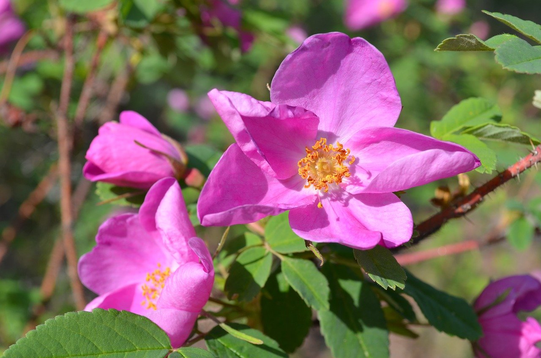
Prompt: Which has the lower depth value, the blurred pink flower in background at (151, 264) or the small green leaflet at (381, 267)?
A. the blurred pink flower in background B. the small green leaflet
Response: B

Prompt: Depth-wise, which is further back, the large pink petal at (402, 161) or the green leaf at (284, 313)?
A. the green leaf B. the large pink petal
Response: A

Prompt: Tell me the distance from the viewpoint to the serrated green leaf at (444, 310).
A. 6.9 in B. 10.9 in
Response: A

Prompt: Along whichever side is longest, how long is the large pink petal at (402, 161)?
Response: 1.0 in

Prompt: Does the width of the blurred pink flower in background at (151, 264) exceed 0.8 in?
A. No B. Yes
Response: B

